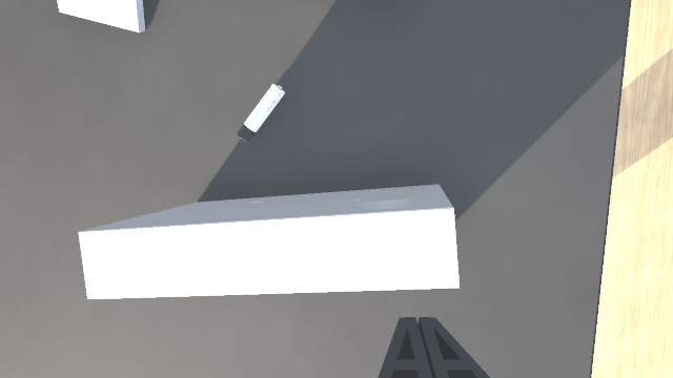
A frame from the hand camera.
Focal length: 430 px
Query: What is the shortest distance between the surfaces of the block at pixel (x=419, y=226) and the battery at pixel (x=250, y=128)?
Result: 0.04 metres
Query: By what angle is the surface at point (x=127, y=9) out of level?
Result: 26°
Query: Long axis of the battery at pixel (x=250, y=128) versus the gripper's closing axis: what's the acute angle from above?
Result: 51°
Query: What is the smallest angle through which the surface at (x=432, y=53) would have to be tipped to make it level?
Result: 0°
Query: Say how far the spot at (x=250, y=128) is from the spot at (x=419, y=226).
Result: 0.16 metres
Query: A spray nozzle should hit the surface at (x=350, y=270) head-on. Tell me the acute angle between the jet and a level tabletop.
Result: 90°
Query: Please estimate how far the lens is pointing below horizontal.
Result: 78°
